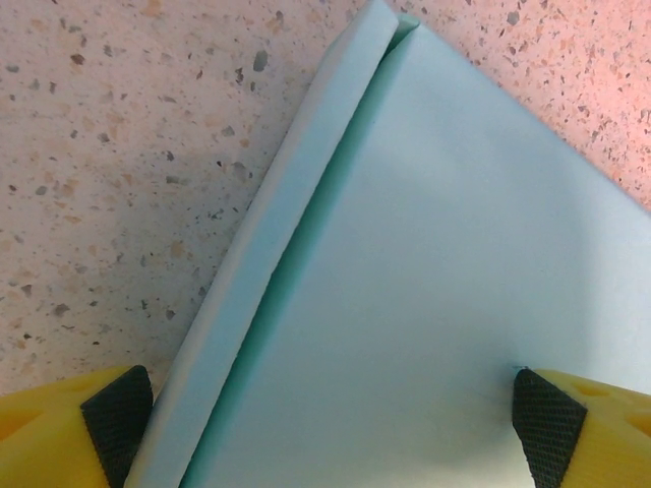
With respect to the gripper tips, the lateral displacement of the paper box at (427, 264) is 0.8 inches to the right.
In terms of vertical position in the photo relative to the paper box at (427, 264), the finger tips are further down.
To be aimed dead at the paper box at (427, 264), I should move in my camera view up.
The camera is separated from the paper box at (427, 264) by 3.4 inches.
